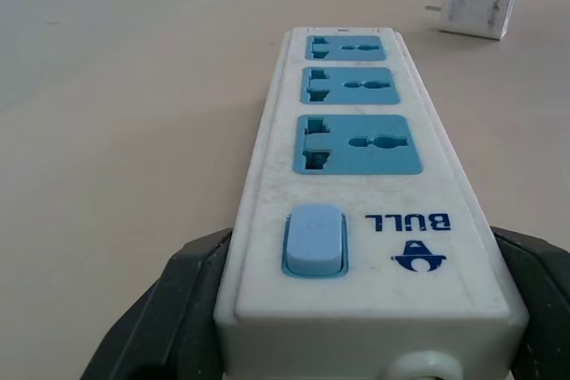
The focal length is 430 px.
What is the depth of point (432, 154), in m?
0.112
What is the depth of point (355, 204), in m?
0.094
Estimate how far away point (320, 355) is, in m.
0.078
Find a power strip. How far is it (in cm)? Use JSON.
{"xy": [367, 284], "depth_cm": 7.7}
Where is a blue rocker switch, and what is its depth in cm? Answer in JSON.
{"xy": [314, 242], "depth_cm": 8.0}
